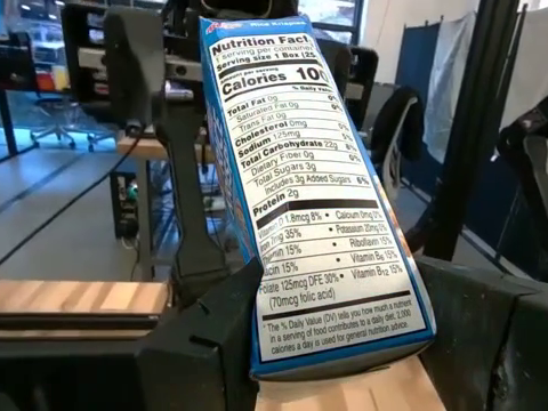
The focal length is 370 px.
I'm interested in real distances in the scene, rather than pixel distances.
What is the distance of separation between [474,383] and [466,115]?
0.502 m

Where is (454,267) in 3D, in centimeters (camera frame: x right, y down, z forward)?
(4.1, 1.4, 8.1)

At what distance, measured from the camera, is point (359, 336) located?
8.0 centimetres

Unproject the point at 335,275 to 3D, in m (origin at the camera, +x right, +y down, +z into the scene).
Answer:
(0.015, 0.017, 0.087)

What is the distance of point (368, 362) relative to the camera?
0.081 meters

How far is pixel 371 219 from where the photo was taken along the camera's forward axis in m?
0.096

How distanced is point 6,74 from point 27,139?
0.692 m

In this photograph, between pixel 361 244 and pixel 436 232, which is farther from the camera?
pixel 436 232

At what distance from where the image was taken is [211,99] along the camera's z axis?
0.395ft

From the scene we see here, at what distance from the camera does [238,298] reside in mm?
77

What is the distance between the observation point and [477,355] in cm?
6.1

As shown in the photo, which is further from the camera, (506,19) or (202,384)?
(506,19)

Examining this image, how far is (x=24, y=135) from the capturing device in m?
3.013

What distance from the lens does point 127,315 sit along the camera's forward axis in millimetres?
654

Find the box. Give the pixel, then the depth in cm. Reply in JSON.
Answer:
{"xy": [309, 194], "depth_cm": 9.9}

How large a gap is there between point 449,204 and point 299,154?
0.479m

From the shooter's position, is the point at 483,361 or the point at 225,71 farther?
the point at 225,71

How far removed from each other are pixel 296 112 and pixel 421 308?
6.6 cm
